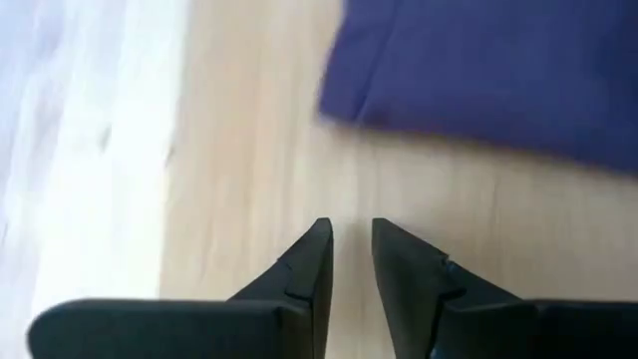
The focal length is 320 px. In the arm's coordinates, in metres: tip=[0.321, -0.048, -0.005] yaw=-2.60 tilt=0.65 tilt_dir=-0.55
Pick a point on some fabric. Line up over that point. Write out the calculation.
Fabric: pixel (508, 73)
Where the gripper would land: (355, 239)
Error right in the picture: about 0.054 m
Error up in the picture: about 0.053 m
Picture right, in the arm's axes = (cos(yaw), sin(yaw)) = (cos(-2.60), sin(-2.60)) = (-0.857, -0.516)
Picture up, in the arm's axes = (-sin(yaw), cos(yaw)) = (0.516, -0.857)
Move = error right * picture right + error up * picture up = 0.054 * (-0.857, -0.516) + 0.053 * (0.516, -0.857) = (-0.019, -0.073) m
Goal = tip + move = (0.321, -0.048) + (-0.019, -0.073) = (0.302, -0.121) m
Distance to move = sqrt((-0.019)^2 + (-0.073)^2) = 0.075 m
Already lined up (within 0.02 m)? 0.075 >= 0.02, so no
